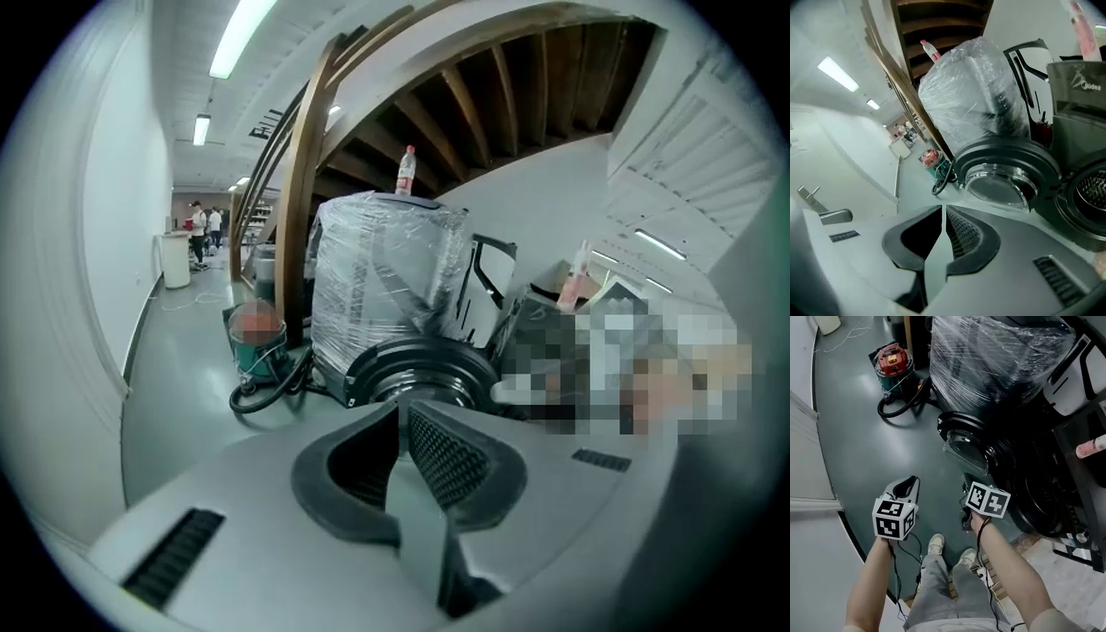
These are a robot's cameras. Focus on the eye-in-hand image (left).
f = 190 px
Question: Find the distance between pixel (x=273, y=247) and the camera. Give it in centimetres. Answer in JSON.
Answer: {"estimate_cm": 128.0}

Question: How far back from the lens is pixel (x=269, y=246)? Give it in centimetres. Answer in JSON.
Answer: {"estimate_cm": 130.1}

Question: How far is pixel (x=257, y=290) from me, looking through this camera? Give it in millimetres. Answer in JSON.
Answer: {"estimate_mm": 1344}

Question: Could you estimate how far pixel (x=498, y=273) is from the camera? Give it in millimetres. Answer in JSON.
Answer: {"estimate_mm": 1253}

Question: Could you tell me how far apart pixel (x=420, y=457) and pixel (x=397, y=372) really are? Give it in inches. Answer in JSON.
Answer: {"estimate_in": 15.8}

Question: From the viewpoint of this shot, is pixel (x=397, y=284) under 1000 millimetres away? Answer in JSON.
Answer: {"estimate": true}

